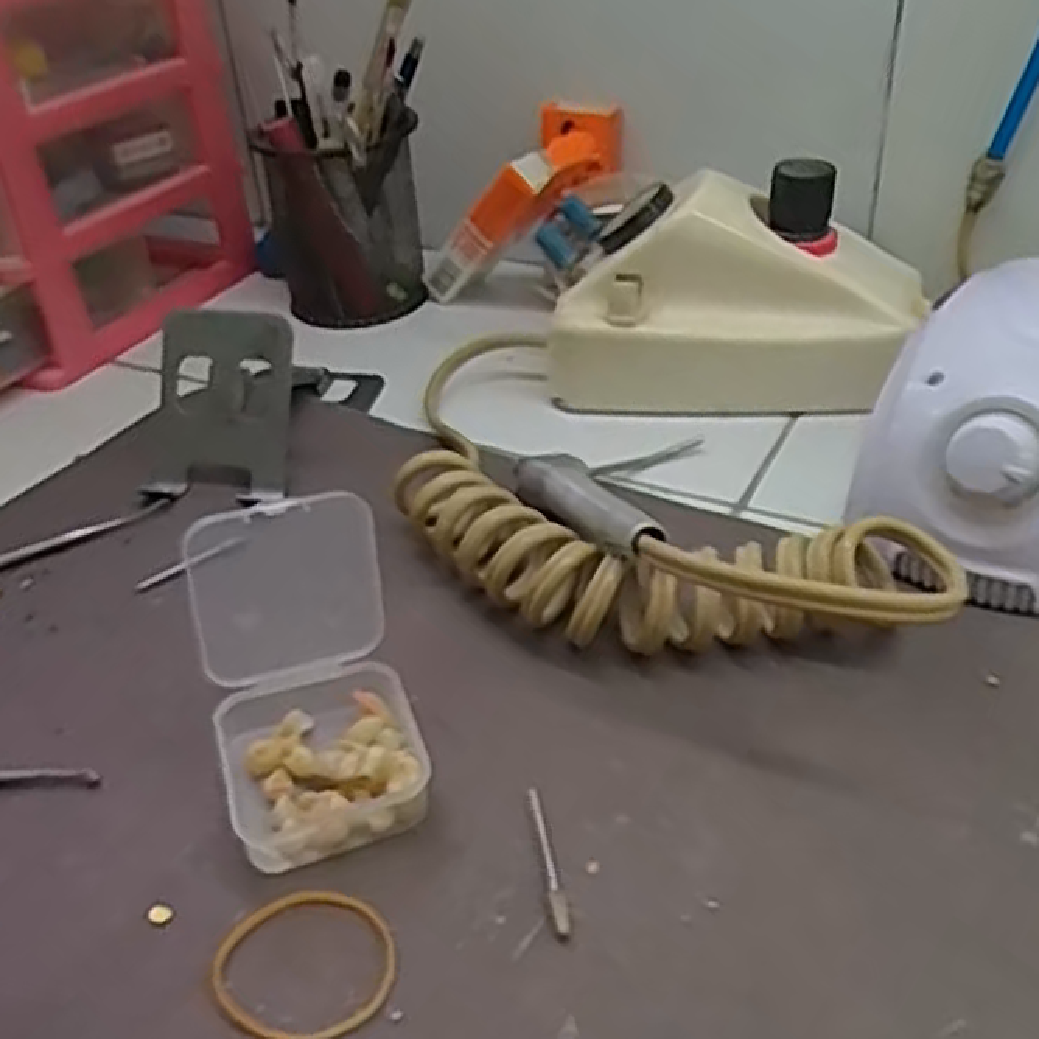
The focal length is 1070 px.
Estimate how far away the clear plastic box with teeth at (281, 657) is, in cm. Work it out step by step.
Edges: (258, 501), (343, 853)
Physical span: about 10.3 cm
Span in pixels = sqrt((343 - 258)^2 + (853 - 501)^2) = 362 px
Distance from the camera = focal length * physical span / span in pixels = 1070 * 10.3 / 362 = 30.4 cm
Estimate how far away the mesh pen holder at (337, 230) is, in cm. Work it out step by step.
Edges: (339, 154), (339, 328)
Physical span: about 9.8 cm
Span in pixels = 328 - 154 = 174 px
Distance from the camera = focal length * physical span / span in pixels = 1070 * 9.8 / 174 = 60.3 cm
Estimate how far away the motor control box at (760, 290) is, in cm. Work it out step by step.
Edges: (555, 300), (927, 300)
Physical span: about 16.8 cm
Span in pixels = 927 - 555 = 372 px
Distance from the camera = focal length * physical span / span in pixels = 1070 * 16.8 / 372 = 48.3 cm
